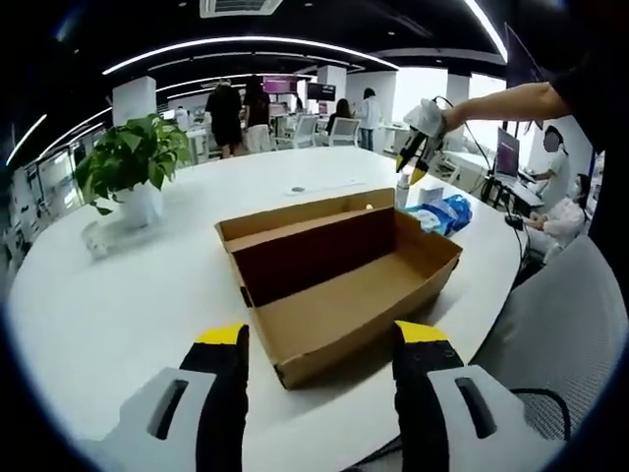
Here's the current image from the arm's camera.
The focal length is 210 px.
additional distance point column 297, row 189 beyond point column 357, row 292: 32.2 cm
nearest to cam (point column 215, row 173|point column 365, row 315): point column 365, row 315
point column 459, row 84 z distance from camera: 318.4 cm
